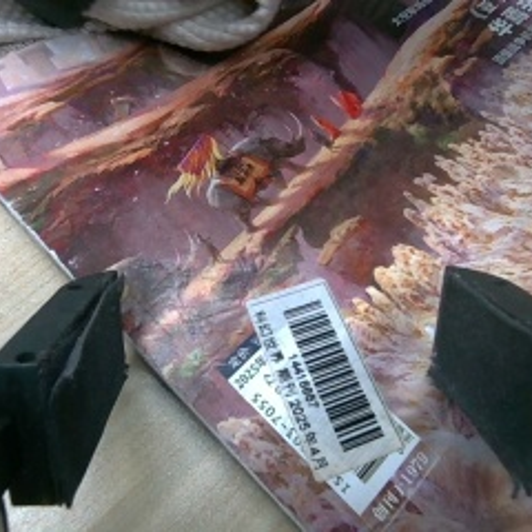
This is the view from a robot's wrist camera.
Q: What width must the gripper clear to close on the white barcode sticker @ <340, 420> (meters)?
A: 0.020 meters.
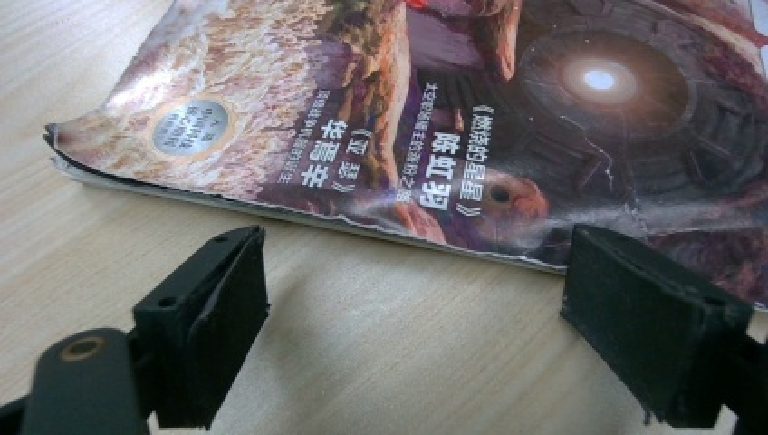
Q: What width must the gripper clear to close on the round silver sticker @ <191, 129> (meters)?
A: 0.017 meters.
